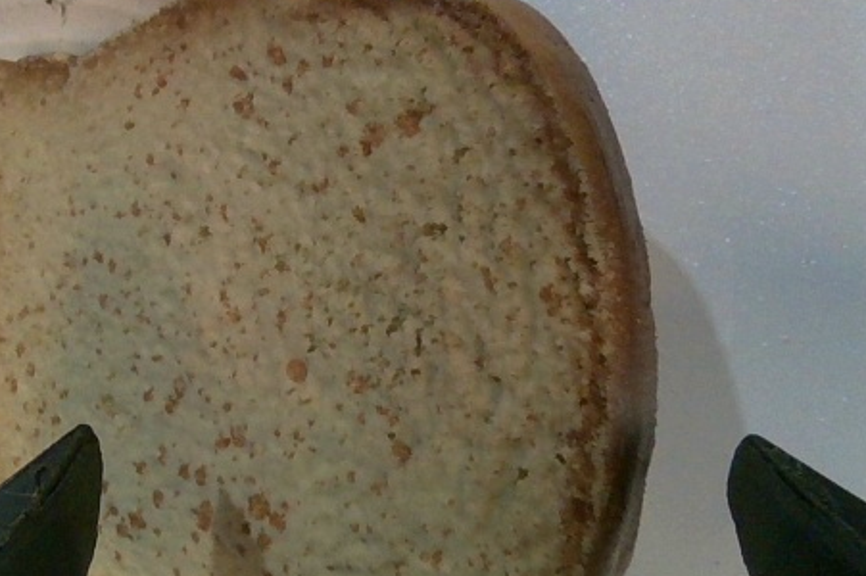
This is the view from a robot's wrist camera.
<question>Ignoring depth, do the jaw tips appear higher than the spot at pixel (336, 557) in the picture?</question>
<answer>yes</answer>
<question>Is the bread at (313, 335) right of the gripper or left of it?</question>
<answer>left</answer>
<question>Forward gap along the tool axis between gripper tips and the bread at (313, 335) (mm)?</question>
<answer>18 millimeters</answer>
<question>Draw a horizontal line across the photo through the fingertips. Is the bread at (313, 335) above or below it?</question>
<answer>above</answer>
